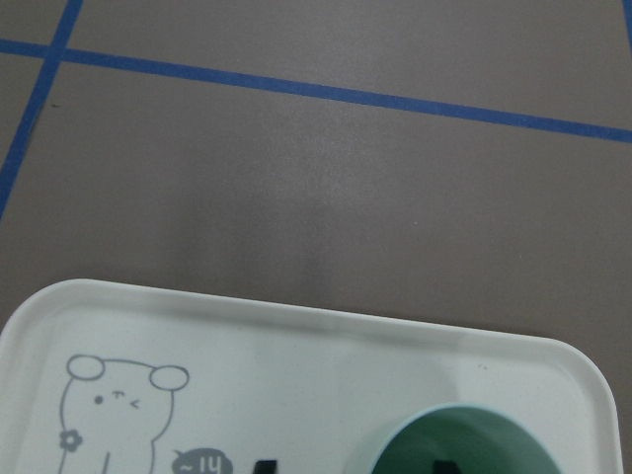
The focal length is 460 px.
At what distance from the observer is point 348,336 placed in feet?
0.82

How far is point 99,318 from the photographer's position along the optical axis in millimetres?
244

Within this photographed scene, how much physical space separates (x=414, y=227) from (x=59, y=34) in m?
0.27

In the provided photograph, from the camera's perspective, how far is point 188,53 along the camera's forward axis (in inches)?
12.28

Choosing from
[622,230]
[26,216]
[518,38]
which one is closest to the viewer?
[26,216]

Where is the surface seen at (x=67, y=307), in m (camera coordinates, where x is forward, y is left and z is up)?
(0.240, 0.131, -0.038)

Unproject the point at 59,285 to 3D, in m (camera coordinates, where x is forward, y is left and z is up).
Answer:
(0.239, 0.135, -0.027)

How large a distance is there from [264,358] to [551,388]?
0.523ft

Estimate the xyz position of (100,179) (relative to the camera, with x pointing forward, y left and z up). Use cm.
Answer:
(27.6, 13.1, 3.4)

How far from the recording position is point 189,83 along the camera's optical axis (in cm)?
30.4

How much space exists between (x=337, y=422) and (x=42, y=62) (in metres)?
0.29

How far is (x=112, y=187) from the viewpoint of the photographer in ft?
0.90

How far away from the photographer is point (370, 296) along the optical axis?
265mm

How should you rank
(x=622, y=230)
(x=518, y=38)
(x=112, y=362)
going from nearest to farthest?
1. (x=112, y=362)
2. (x=622, y=230)
3. (x=518, y=38)

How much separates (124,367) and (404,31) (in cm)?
29.1

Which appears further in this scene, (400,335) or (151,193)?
(151,193)

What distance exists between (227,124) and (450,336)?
189 mm

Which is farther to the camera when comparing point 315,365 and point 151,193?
point 151,193

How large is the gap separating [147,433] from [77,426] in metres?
0.04

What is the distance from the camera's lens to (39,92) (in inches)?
11.48

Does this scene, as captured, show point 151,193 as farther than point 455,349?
Yes

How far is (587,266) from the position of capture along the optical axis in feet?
0.93

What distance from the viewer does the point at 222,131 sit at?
0.964 feet
